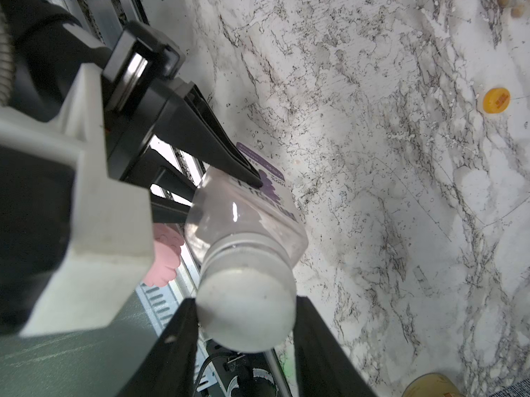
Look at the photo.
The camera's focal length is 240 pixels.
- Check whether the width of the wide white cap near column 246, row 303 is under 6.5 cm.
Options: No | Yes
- Yes
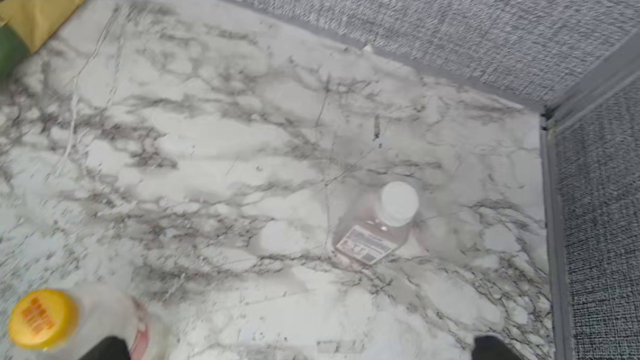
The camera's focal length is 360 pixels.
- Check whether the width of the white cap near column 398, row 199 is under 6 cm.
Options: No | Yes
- Yes
